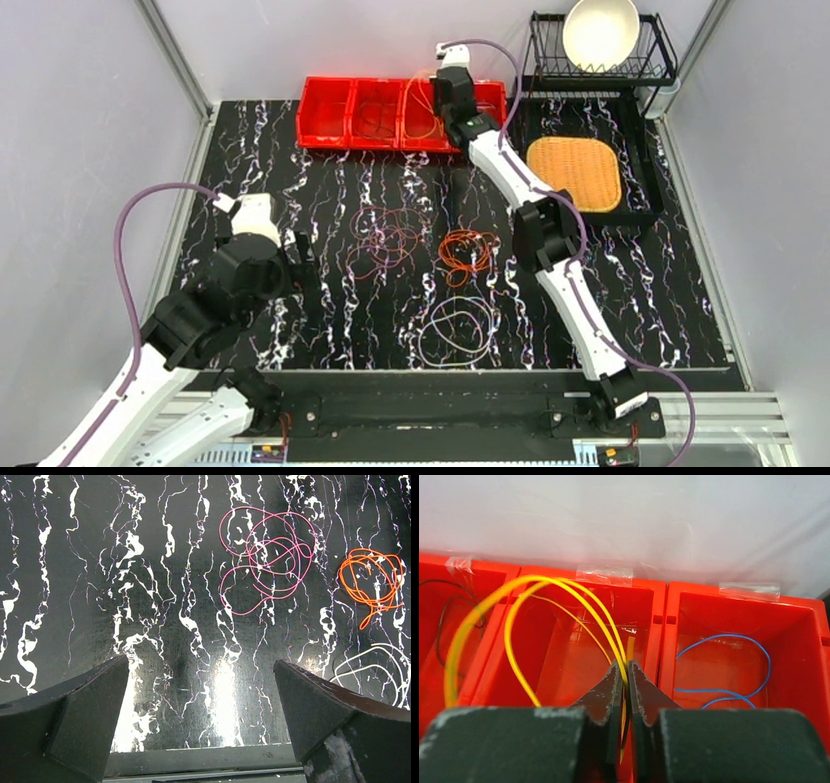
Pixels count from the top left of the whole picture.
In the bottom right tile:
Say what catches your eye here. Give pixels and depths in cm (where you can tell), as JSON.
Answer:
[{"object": "blue cable", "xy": [725, 635]}, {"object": "yellow cable", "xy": [482, 608]}, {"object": "red bin", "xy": [659, 627], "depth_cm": 18.7}]

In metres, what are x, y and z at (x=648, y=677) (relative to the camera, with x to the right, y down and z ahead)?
(0.011, 0.021, 0.113)

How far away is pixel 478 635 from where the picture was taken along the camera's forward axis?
26.7cm

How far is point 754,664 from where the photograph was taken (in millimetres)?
250

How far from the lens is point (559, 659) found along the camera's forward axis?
258 mm

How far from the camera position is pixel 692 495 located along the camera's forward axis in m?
0.15

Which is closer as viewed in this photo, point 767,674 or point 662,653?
point 662,653

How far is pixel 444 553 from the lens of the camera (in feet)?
0.75

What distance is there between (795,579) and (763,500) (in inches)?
3.93

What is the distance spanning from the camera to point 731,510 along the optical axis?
0.16m

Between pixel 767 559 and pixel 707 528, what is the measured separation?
6.1 centimetres

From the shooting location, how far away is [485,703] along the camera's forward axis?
0.17m

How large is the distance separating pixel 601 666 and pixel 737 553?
0.16 metres

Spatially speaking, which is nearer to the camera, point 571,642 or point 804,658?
point 804,658

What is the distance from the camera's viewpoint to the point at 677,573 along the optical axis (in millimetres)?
224

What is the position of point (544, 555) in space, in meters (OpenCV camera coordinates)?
(-0.068, -0.062, 0.218)

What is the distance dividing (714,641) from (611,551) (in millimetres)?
137
